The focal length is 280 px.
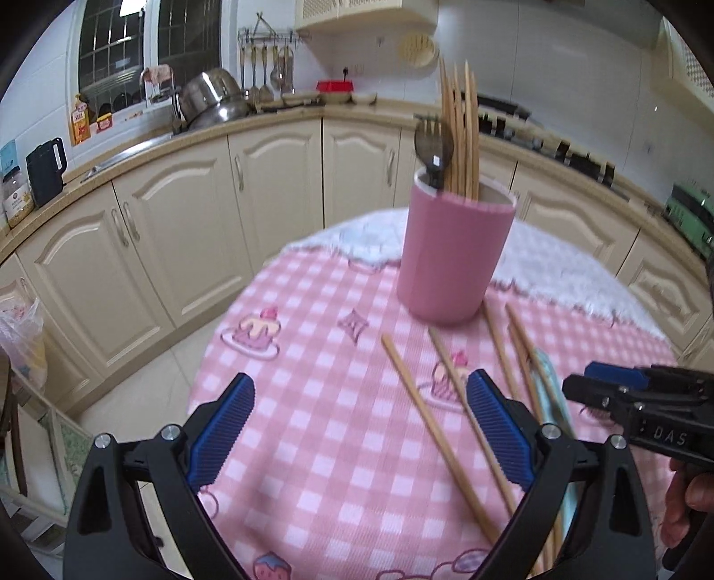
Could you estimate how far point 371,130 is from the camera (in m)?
0.870

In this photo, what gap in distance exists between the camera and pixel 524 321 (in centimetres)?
23.0

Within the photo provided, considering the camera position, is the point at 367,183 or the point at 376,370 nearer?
the point at 376,370

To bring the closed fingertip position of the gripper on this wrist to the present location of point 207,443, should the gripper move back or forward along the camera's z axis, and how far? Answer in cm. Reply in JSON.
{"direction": "back", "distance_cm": 6.4}

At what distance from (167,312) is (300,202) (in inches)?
29.40

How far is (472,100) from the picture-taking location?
18.1 cm

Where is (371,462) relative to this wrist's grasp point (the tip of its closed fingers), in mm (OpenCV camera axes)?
(7, 62, 11)

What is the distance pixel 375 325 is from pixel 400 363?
0.136 feet

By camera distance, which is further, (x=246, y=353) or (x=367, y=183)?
(x=367, y=183)

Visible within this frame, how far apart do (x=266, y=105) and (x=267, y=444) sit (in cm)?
161.8

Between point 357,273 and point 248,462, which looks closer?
point 248,462

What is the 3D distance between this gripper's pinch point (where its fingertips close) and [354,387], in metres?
0.055

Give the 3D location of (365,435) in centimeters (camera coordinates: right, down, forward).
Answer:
(0.3, 8.4, 15.5)

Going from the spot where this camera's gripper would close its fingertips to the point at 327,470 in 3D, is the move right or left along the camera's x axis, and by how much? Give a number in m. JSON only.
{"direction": "left", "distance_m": 0.018}

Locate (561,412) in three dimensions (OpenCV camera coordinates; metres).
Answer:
(0.152, 0.085, 0.152)

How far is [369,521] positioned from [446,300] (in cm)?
16.4

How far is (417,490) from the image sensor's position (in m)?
0.128

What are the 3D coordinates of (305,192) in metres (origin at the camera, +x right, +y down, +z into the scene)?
(-0.245, -0.475, 1.146)

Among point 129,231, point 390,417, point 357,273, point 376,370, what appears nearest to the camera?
point 390,417

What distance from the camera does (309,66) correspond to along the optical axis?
48.52 inches

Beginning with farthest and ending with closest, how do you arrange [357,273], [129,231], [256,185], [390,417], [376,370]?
[256,185]
[129,231]
[357,273]
[376,370]
[390,417]

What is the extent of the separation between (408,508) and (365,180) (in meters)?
1.071

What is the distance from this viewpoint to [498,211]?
0.151 meters

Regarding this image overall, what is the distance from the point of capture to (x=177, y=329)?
969 mm

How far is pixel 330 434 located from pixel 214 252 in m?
1.004

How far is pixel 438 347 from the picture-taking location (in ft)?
0.674

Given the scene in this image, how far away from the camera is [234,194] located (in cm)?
89.0
